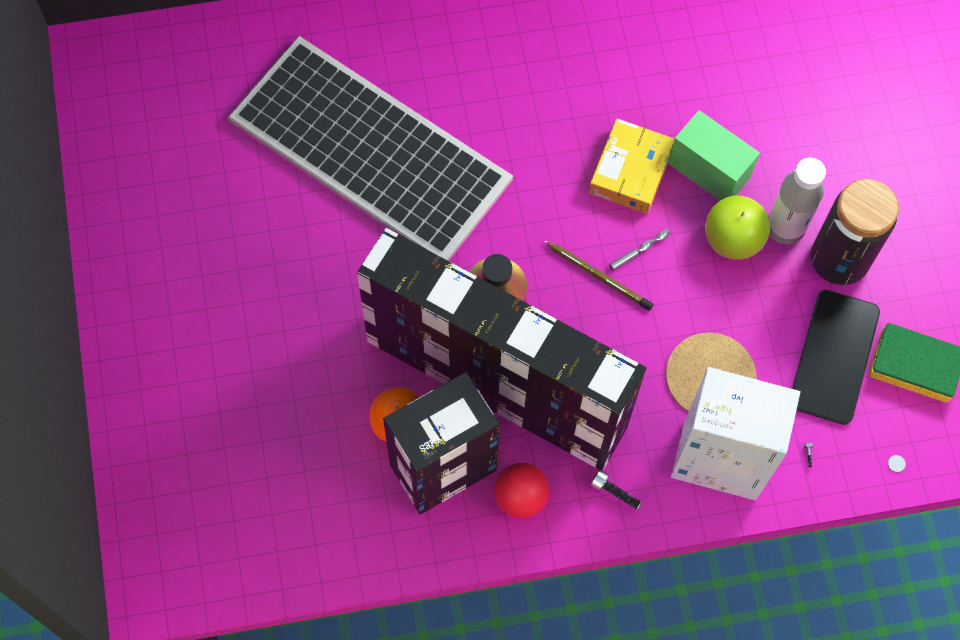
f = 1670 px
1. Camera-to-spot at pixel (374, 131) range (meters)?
1.86 m.
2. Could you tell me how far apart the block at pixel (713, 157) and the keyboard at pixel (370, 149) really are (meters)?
0.38 m.
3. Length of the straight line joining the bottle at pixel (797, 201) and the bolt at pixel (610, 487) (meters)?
0.36 m.
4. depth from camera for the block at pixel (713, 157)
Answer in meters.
1.80 m.
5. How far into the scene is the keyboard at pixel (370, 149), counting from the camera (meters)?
1.85 m.
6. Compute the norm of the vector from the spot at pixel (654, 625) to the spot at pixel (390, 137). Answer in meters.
1.10 m.
